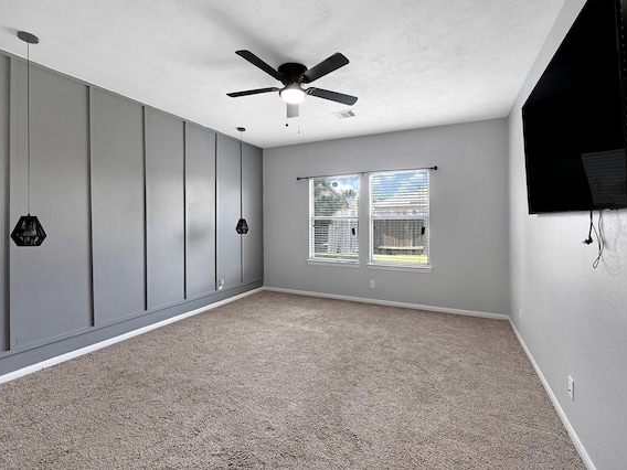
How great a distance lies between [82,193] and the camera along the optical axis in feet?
10.3

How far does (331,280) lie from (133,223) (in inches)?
126

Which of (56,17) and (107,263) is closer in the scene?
(56,17)

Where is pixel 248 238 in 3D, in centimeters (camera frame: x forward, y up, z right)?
(569, -7, -118)

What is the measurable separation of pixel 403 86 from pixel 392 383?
288 centimetres

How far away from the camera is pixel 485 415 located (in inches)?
85.9

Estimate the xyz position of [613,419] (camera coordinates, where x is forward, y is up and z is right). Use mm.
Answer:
(1477, -849, 1373)

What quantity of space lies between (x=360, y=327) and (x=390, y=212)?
196cm

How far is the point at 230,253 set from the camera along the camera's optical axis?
5.22 meters

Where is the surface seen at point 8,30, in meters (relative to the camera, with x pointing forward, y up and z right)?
(2.27, 1.52, -2.26)

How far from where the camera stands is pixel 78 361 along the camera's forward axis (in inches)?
117

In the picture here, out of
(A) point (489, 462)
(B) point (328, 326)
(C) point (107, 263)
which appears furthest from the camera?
(B) point (328, 326)

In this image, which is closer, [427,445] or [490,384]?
[427,445]

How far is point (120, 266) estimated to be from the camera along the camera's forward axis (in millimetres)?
3507

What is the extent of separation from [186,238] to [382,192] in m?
3.08

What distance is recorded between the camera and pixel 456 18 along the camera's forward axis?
7.37ft

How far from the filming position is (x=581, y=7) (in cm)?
184

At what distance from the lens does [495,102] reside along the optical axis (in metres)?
3.76

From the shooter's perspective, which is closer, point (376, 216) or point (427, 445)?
point (427, 445)

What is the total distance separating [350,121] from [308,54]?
186 centimetres

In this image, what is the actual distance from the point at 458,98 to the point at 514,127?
29.0 inches

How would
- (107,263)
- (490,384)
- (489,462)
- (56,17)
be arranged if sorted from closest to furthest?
(489,462) < (56,17) < (490,384) < (107,263)

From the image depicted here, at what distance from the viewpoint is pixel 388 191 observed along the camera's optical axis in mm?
5052
